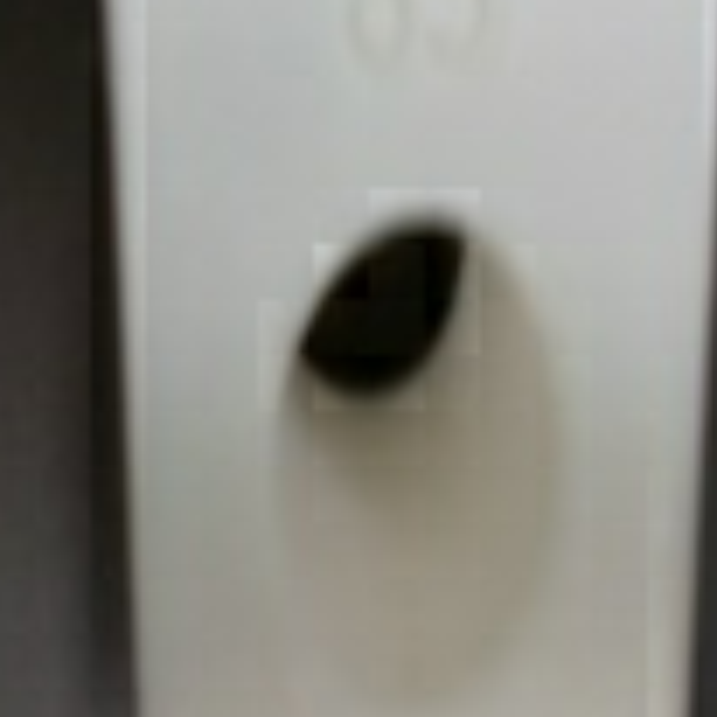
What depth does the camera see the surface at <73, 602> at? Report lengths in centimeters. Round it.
9 cm.
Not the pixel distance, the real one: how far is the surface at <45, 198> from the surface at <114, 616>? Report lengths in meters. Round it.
0.02 m.
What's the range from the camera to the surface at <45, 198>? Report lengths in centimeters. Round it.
9 cm.
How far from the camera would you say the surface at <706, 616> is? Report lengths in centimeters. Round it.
10 cm.
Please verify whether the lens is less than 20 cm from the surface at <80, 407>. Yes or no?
Yes.
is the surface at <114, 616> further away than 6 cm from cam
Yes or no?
Yes.
